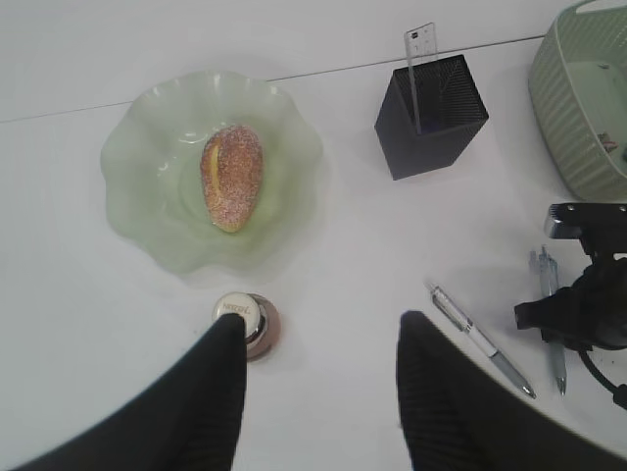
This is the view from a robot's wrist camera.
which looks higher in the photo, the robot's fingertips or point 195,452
The robot's fingertips are higher in the photo.
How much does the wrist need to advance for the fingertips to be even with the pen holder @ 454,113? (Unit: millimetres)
Roughly 417 mm.
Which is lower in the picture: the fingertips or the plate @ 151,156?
In the picture, the fingertips appear lower than the plate @ 151,156.
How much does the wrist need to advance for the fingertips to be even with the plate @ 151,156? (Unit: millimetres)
Roughly 406 mm.
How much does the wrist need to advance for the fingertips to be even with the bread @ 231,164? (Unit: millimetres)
Roughly 357 mm.
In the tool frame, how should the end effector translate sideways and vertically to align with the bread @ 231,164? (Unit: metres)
Move the gripper 0.085 m left and 0.046 m down.
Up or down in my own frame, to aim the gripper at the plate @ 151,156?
To aim directly at the plate @ 151,156, the end effector must shift, in its own frame, down.
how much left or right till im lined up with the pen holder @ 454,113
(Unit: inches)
From here, 5.6 in right.
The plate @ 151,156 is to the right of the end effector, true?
No.
